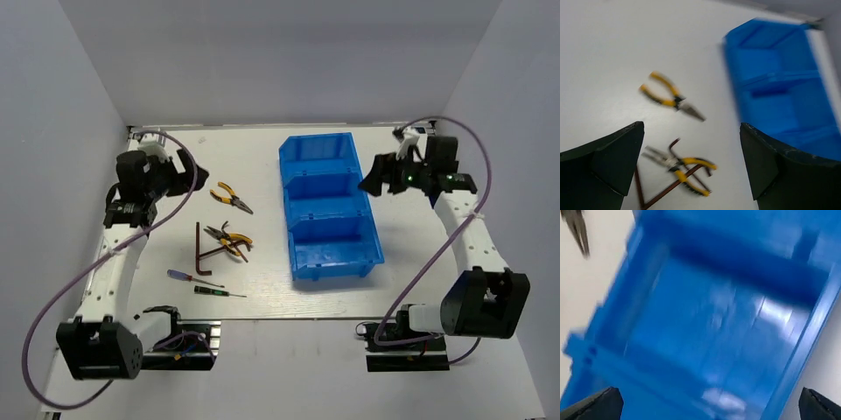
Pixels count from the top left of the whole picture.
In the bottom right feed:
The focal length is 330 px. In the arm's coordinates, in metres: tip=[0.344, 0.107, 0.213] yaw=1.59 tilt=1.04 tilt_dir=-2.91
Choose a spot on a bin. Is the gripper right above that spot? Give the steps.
Bin: at (715, 320)
Spot straight below the gripper: (785, 397)
Gap right in the image ~ -0.077 m
Gap up in the image ~ 0.087 m
Image right, in the arm's axes = (cos(yaw), sin(yaw)) = (cos(1.59), sin(1.59)) = (-0.019, 1.000)
Image up, in the arm's axes = (-sin(yaw), cos(yaw)) = (-1.000, -0.019)
Move = gap right * image right + gap up * image up = -0.077 * (-0.019, 1.000) + 0.087 * (-1.000, -0.019) = (-0.086, -0.079) m
Target = tip + move = (0.344, 0.107) + (-0.086, -0.079) = (0.258, 0.028) m
Length of the move = sqrt((-0.086)**2 + (-0.079)**2) = 0.117 m
Lined up (within 0.02 m)? 0.117 >= 0.02, so no
